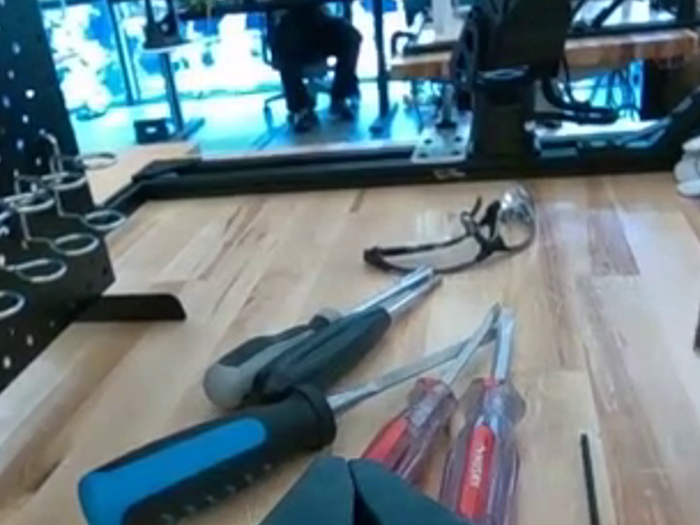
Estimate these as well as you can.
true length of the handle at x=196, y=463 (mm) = 127
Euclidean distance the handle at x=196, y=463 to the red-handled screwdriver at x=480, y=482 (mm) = 124
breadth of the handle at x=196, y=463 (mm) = 34
